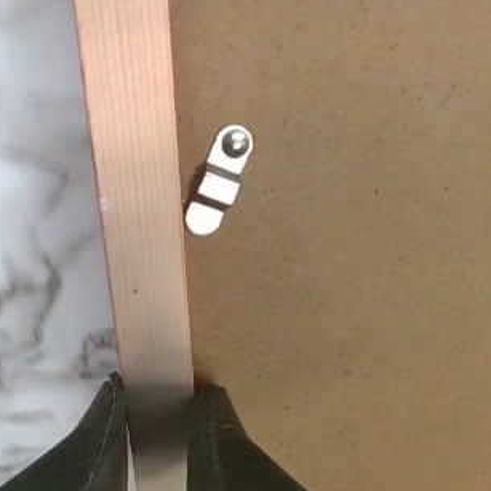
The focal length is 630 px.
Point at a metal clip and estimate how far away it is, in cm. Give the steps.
Location: (216, 194)
Edges: (199, 233), (241, 126)
Apparent size = √((241 - 199)² + (233 - 126)²) = 115 px
True size ≈ 2.4 cm
Depth = focal length × true size / apparent size = 630 × 2.4 / 115 = 13.1 cm
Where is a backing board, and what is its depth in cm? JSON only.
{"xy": [447, 287], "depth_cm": 15.8}
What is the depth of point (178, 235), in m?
0.13
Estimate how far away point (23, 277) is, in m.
0.16
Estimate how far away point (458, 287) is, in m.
0.16
